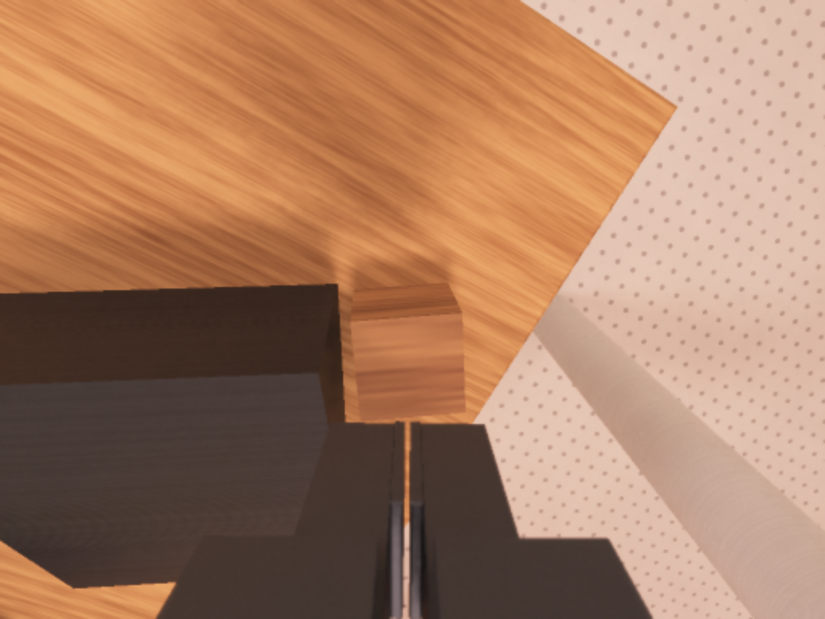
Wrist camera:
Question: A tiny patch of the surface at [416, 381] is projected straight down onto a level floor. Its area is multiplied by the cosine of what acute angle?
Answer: 0°

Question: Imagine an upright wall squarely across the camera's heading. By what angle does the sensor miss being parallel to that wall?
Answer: 71°

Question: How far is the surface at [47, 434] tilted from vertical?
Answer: 60°

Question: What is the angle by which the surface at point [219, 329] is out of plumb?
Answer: 0°

